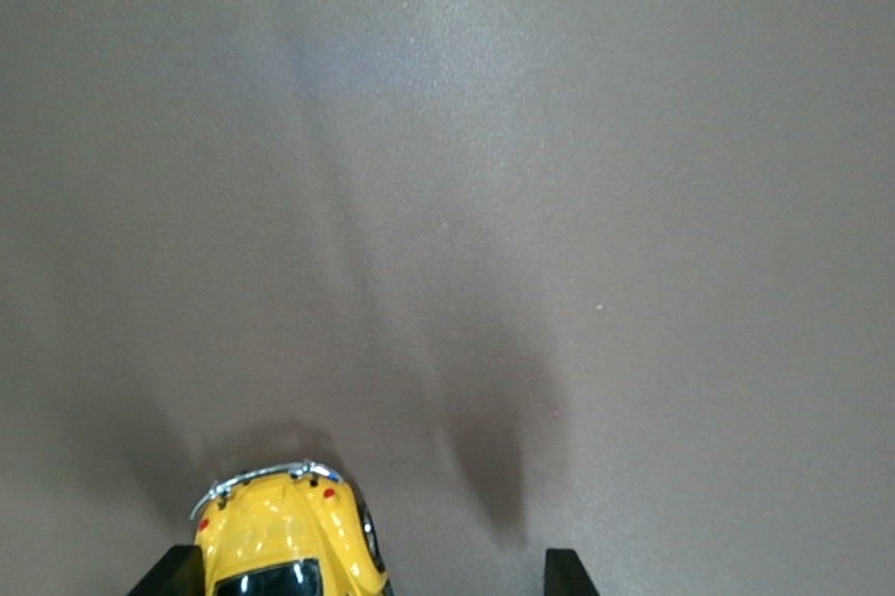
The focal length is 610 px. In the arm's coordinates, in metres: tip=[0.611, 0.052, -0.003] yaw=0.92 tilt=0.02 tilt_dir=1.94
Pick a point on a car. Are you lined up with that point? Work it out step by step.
Car: at (284, 593)
Where the gripper would land: (380, 563)
Error right in the picture ≈ -0.020 m
Error up in the picture ≈ 0.007 m, after correcting for the viewing angle (in raw pixels, the point is below the landing spot)
Picture right, in the arm's axes = (cos(yaw), sin(yaw)) = (cos(0.92), sin(0.92)) = (0.606, 0.796)
Picture up, in the arm's axes = (-sin(yaw), cos(yaw)) = (-0.796, 0.606)
Move = error right · picture right + error up · picture up = -0.020 · (0.606, 0.796) + 0.007 · (-0.796, 0.606) = (-0.018, -0.012) m
Goal = tip + move = (0.611, 0.052) + (-0.018, -0.012) = (0.593, 0.040) m
Distance to move = √((-0.018)² + (-0.012)²) = 0.022 m
Lined up (within 0.02 m)? 0.022 ≥ 0.02, so no
